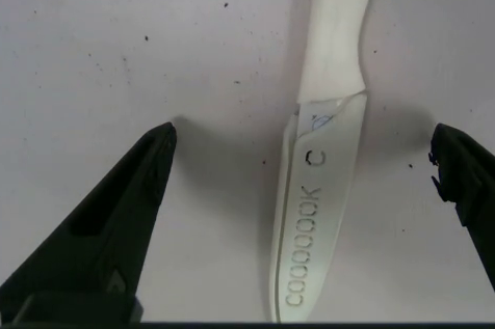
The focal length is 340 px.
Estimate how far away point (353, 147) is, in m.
0.12
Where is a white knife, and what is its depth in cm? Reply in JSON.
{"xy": [322, 131], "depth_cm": 12.1}
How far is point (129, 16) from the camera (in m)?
0.12
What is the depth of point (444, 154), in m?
0.11
